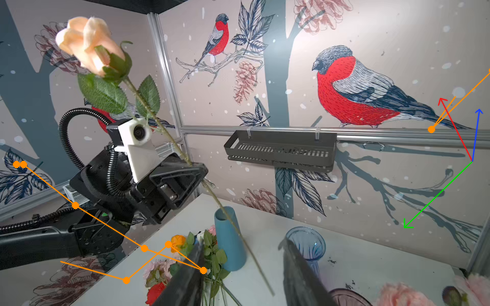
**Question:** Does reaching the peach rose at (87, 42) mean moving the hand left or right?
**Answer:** Left.

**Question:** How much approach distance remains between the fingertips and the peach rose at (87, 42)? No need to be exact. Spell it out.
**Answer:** Thirteen centimetres.

